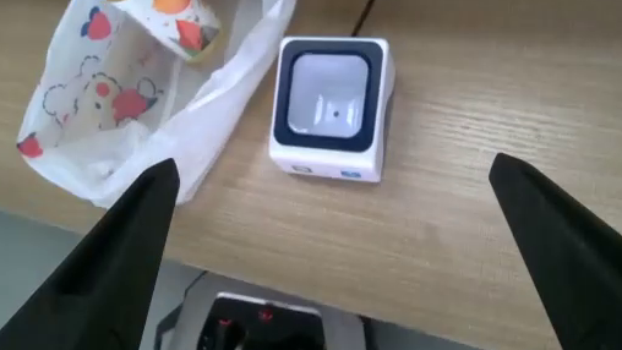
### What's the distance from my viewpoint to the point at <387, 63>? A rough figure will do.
33 centimetres

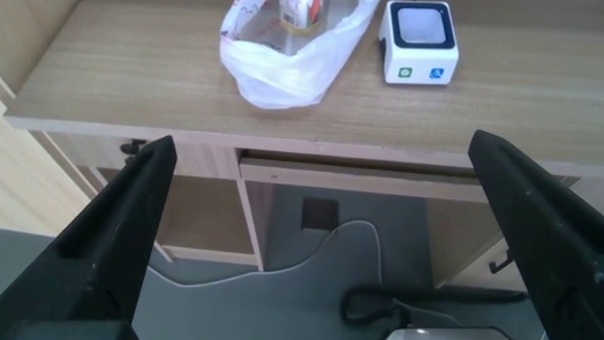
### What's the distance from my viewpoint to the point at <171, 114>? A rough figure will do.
53 centimetres

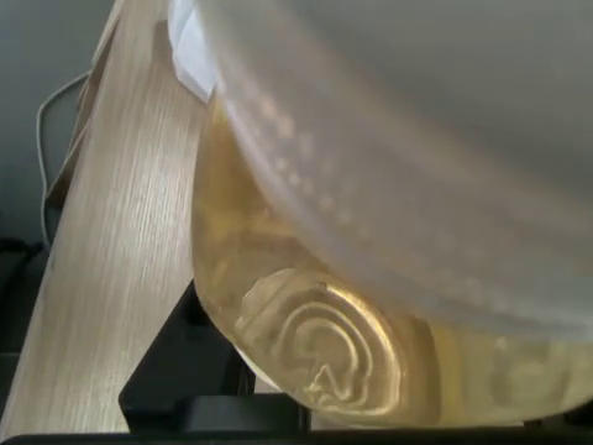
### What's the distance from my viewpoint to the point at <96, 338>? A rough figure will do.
34 centimetres

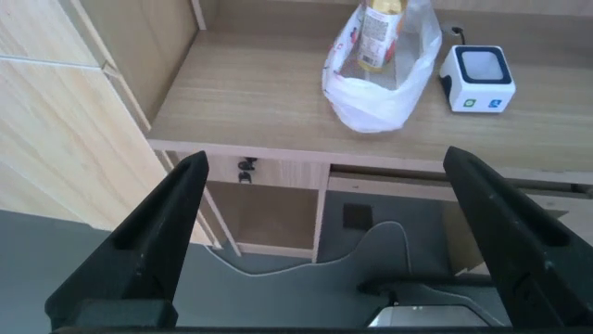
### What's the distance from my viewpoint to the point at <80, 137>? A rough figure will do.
64 centimetres

